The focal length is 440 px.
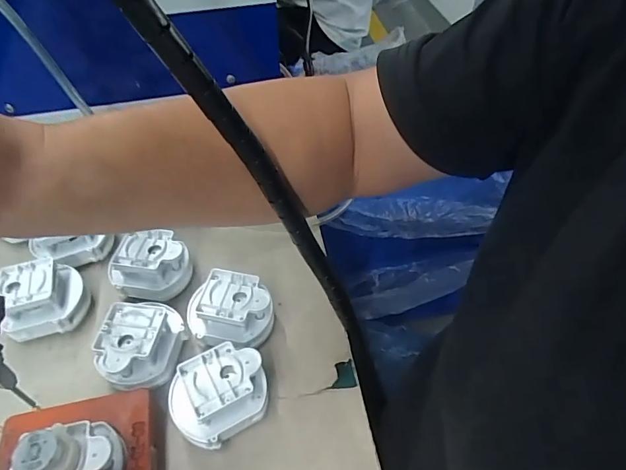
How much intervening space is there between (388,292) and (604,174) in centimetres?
80.5

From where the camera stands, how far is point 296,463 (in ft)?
1.040

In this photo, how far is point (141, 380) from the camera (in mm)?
332

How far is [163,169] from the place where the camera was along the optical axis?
21.0cm

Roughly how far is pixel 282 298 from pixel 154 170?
22.3 cm

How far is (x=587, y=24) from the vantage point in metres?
0.196

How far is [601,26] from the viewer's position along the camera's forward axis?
192mm

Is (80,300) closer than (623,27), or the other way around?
(623,27)

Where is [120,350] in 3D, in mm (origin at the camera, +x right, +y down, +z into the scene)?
(-142, 85, 321)

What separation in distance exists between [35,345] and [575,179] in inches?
16.17

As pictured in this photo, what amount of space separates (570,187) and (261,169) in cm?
15.2

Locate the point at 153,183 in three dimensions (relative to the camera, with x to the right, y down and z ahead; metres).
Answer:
(-0.077, -0.025, 0.209)

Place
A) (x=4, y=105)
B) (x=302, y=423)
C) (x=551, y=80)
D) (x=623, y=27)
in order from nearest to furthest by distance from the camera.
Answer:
(x=623, y=27), (x=551, y=80), (x=302, y=423), (x=4, y=105)

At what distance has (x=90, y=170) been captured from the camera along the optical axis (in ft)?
0.596

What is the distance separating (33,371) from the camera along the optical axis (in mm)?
355

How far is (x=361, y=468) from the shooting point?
0.314 m

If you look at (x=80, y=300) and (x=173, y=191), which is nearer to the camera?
(x=173, y=191)

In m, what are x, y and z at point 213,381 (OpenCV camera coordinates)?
(-0.070, 0.104, 0.309)

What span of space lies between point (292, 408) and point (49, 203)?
239 mm

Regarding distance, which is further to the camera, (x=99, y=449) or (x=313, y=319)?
(x=313, y=319)

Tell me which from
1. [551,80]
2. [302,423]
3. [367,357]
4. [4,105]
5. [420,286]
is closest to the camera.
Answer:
[551,80]

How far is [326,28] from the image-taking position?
3.342 ft

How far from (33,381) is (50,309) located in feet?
0.188
